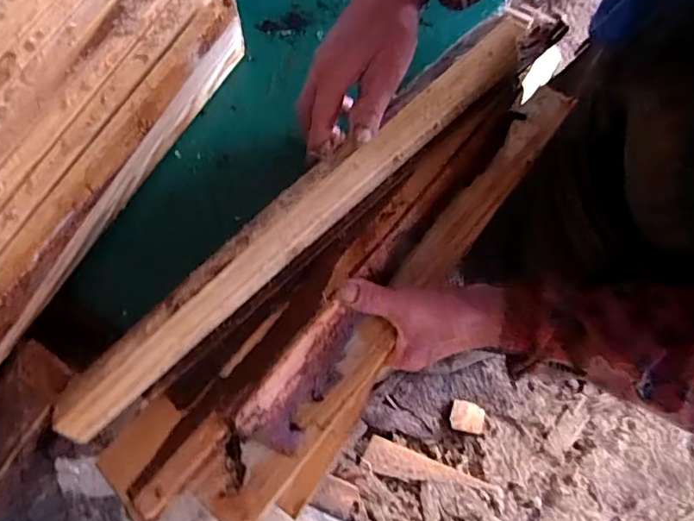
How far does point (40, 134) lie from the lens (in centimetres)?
42.8

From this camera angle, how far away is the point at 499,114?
48.9 cm

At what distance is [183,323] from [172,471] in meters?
0.112

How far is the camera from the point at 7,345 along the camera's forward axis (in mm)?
442

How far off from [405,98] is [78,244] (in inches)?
12.00

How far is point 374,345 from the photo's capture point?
0.446 metres

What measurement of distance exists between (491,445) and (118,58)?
3.816 feet

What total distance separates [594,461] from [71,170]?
132.0 cm

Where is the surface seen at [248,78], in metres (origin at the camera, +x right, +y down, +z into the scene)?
(-0.099, -0.183, 0.541)

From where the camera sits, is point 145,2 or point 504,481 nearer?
point 145,2

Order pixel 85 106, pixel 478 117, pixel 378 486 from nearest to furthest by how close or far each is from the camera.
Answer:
pixel 85 106 < pixel 478 117 < pixel 378 486

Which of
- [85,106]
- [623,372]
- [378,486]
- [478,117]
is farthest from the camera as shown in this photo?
[378,486]

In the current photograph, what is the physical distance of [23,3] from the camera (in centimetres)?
45.4

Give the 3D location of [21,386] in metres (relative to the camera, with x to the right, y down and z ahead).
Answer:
(-0.275, 0.106, 0.442)

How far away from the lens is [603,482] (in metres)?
1.311

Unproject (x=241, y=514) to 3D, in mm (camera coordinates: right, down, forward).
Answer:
(-82, 196, 417)

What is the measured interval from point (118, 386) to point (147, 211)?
0.569 feet

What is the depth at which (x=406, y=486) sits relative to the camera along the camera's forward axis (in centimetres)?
124.7

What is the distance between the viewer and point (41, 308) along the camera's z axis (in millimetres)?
456

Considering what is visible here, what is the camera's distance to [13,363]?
44.7cm

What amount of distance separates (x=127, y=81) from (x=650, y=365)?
0.448 m

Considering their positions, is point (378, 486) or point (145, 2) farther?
point (378, 486)

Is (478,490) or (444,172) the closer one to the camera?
(444,172)
